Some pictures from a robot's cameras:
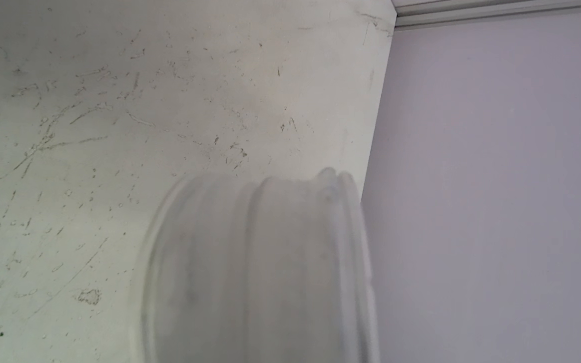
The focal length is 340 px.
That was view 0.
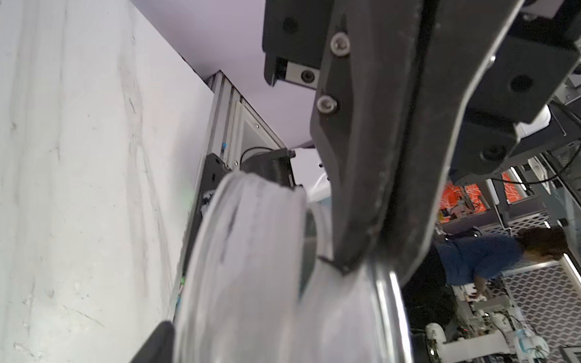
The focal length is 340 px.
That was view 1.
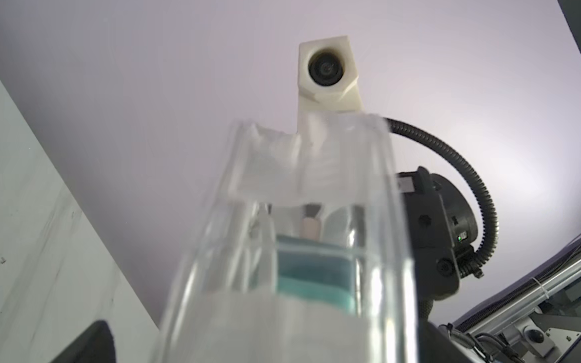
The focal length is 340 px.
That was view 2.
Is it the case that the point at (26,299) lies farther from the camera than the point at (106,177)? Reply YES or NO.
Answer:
NO.
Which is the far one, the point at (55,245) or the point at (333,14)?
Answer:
The point at (333,14).
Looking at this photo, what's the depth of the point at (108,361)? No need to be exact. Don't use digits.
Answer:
Four inches.
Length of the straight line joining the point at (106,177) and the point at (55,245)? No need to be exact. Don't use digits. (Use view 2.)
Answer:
Seven inches.
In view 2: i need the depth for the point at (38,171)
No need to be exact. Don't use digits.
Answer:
Twenty inches.
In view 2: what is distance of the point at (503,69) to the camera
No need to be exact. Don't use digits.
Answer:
Twenty-seven inches.
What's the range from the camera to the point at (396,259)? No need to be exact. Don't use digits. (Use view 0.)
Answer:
Twenty-three inches.
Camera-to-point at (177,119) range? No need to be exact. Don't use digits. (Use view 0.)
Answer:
Ten inches.
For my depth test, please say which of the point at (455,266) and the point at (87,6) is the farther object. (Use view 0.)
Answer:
The point at (455,266).
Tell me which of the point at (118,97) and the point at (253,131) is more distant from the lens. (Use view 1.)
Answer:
The point at (253,131).
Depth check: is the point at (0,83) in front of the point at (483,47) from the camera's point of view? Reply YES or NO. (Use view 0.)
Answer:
YES.
